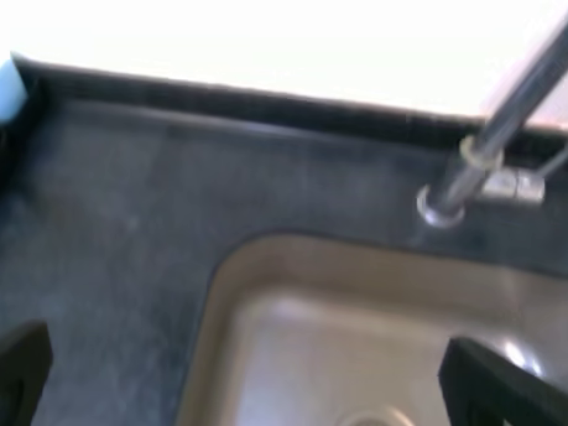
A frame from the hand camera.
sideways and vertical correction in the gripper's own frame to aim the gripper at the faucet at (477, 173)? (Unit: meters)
0.200m right and 0.070m down
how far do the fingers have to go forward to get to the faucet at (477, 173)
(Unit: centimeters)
26.0cm
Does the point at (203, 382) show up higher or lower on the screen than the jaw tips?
lower
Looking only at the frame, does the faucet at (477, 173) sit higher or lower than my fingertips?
higher
